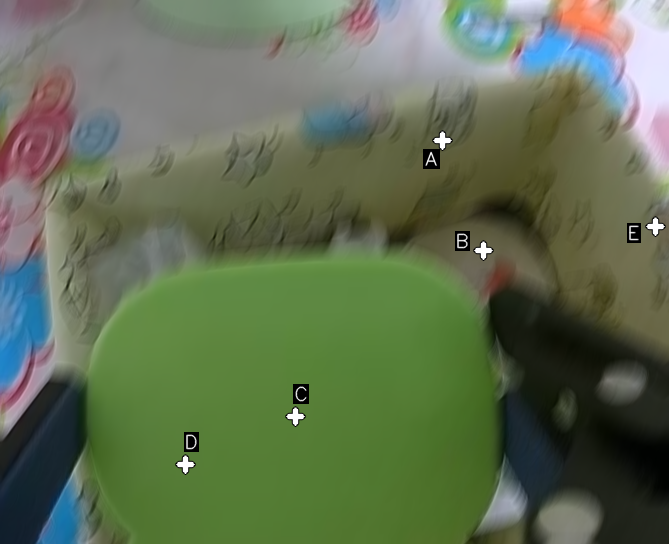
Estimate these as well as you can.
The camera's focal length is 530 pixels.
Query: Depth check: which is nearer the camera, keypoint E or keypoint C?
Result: It looks like keypoint C is nearer.
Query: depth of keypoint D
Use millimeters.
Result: I'd say 102 millimetres.
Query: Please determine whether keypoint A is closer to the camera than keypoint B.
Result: yes
